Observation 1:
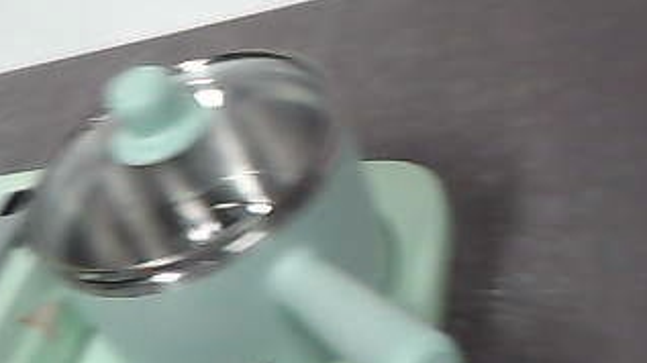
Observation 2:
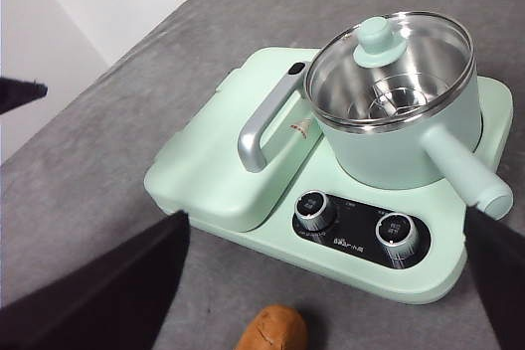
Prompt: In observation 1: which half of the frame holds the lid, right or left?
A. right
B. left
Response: B

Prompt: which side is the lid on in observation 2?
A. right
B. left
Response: A

